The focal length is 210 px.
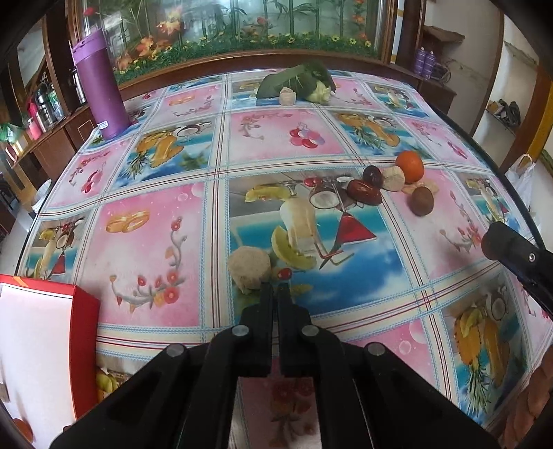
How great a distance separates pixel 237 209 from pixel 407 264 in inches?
5.47

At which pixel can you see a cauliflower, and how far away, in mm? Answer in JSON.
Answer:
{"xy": [300, 83], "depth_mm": 274}

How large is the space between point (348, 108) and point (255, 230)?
10.97 inches

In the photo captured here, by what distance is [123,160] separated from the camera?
0.728 feet

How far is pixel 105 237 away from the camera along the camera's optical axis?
15.3cm

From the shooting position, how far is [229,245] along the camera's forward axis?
0.148m

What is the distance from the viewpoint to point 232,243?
0.489 ft

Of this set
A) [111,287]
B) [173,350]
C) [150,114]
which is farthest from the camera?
[150,114]

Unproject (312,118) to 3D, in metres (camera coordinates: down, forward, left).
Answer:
(-0.156, 0.257, -0.052)

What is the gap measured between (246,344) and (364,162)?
203 millimetres

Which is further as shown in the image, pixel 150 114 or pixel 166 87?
pixel 166 87

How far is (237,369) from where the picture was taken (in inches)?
2.48

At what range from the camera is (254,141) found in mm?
222

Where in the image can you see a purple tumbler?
[100,87]

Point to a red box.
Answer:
(82, 345)

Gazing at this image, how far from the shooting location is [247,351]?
69 millimetres

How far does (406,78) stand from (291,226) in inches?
56.39

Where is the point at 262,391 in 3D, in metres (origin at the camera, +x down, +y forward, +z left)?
(0.087, 0.094, 0.007)

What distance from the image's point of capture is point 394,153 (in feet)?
0.710

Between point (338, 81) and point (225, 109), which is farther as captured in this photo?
point (338, 81)
